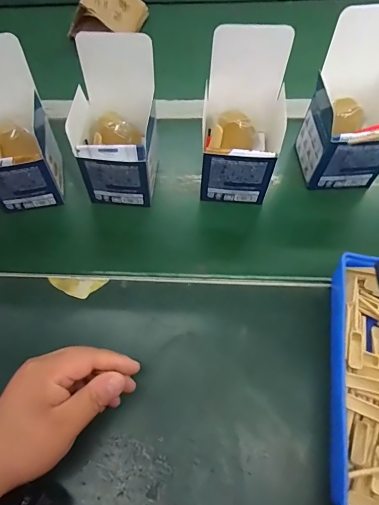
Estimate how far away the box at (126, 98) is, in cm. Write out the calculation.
Endpoints: (111, 32), (111, 203)
Real span ≈ 20.1 cm
Span in the image = 203 - 32 = 171 px
Focal length ≈ 380 px
Distance = focal length * real span / span in the image = 380 * 20.1 / 171 = 44.7 cm
